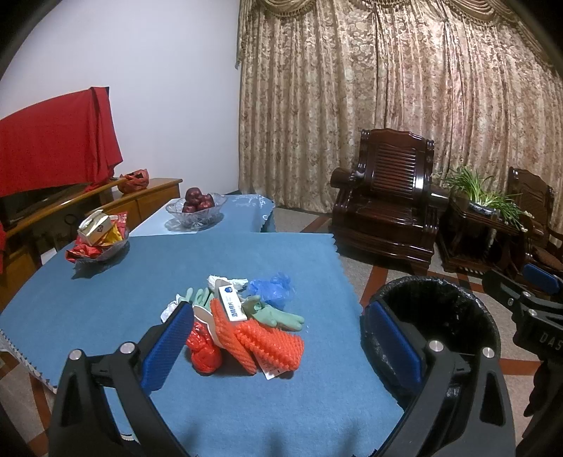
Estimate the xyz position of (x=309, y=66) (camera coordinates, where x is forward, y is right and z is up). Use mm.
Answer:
(1796, 305, 1905)

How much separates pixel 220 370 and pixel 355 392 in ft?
0.744

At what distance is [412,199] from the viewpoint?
1600 millimetres

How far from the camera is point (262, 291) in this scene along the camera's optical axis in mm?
415

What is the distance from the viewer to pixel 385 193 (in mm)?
1728

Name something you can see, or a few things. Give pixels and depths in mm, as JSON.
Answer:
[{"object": "blue plastic bag", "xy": [272, 286], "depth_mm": 423}, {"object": "blue tablecloth", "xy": [105, 291], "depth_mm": 453}, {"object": "red crumpled bag", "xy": [204, 351], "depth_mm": 291}, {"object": "wooden cabinet", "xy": [140, 197], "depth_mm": 1265}, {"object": "white box", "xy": [232, 302], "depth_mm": 386}]

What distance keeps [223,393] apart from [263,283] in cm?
23.7

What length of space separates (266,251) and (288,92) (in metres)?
2.188

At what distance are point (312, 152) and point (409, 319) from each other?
2.107 metres

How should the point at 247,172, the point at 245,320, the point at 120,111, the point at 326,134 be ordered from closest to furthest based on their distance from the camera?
the point at 245,320, the point at 120,111, the point at 326,134, the point at 247,172

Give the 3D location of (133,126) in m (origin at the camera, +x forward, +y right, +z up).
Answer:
(1.326, -1.258, 0.964)

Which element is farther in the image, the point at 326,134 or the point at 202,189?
the point at 202,189

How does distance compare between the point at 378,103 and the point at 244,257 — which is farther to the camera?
the point at 378,103

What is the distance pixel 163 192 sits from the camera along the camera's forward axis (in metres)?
1.428

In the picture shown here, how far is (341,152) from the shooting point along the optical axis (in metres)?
2.089

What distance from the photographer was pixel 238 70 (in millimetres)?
2135

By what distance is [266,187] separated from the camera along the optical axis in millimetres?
2639

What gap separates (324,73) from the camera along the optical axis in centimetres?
176.2
